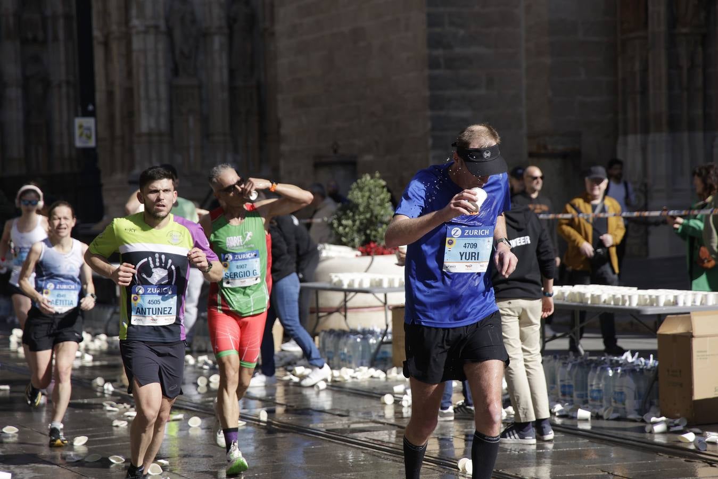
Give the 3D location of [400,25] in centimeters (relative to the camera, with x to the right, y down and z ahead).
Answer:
(63, -326, 3765)

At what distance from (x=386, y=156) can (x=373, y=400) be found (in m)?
19.5

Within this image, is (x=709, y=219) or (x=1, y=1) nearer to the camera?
(x=709, y=219)

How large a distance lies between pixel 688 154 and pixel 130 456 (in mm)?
23262

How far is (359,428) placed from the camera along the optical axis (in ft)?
56.9

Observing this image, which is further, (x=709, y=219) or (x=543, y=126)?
(x=543, y=126)

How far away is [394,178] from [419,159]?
1369 mm

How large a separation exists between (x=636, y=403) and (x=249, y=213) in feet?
11.0

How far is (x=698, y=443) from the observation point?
48.9 ft

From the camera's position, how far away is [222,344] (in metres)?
15.1

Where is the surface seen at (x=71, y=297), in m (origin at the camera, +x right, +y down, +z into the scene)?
(-2.06, 0.41, 17.65)

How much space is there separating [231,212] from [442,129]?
21224 millimetres

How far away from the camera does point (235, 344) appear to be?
15197 millimetres

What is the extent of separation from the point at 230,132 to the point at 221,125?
380 mm

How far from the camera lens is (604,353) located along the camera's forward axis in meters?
22.7

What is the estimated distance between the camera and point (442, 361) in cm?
1141

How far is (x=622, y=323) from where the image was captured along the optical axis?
26.5 metres

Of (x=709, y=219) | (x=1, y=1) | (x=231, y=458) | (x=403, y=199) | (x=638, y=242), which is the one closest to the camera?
(x=403, y=199)

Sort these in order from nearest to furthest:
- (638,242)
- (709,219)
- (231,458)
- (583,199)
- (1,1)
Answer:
(231,458) → (709,219) → (583,199) → (638,242) → (1,1)

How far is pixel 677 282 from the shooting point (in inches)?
1154

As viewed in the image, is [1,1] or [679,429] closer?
[679,429]

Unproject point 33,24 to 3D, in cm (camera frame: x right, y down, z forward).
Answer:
(-1007, -665, 7647)

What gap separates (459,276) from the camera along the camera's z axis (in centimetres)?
1135
